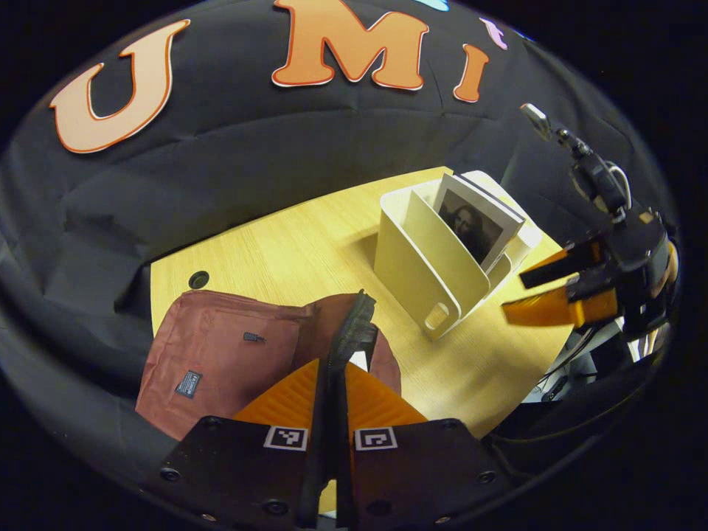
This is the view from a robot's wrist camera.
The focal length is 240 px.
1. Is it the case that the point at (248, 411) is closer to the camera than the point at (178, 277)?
Yes.
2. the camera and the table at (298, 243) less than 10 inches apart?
No.
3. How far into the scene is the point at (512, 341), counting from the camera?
I'd say 16.4 inches.
